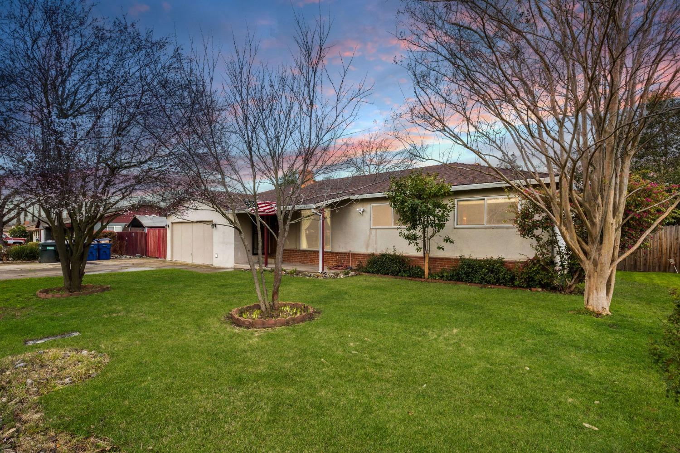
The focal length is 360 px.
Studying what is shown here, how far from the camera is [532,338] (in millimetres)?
5395

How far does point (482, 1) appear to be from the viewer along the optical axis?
537cm

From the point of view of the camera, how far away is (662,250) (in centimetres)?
1259

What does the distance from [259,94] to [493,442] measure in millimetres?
5770

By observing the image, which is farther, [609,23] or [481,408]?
[609,23]

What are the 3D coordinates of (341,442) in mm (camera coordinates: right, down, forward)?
(13, 1703, 2854)

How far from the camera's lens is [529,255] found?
10055mm

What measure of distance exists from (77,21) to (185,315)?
24.3 feet

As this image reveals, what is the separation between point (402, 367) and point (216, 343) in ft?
8.85

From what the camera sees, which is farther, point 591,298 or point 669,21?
point 591,298

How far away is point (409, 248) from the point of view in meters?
12.5

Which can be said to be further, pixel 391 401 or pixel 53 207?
pixel 53 207

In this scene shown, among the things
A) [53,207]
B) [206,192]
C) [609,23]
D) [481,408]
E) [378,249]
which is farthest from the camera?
[378,249]

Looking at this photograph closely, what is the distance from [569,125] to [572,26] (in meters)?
2.00

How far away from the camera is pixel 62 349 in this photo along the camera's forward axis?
4953 millimetres

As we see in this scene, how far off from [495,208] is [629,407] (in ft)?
25.7

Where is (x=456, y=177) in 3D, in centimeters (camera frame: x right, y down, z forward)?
(395, -165, 1229)

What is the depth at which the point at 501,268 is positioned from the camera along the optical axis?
33.1 ft

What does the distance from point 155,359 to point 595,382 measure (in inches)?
202

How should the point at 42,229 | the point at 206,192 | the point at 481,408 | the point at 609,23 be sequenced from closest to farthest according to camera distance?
the point at 481,408
the point at 609,23
the point at 206,192
the point at 42,229

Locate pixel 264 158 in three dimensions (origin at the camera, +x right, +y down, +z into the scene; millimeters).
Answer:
(-1339, -1214, 6453)

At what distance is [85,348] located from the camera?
4.98 m

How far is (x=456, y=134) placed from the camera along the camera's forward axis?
7328 mm
